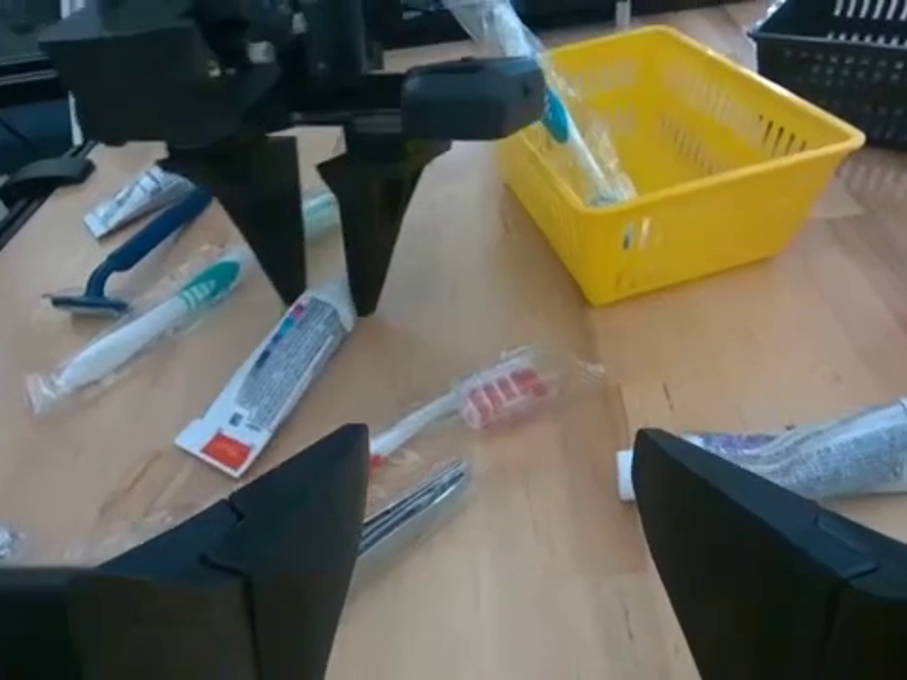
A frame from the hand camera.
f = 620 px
How far away is the tube from the hand's fingertips, in meters? Answer in a sentence.
The tube is 0.159 m away.
From the tips of the fingers, how far is it to the wrapped toothbrush, in meters? Answer in a sentence.
The wrapped toothbrush is 0.220 m away.
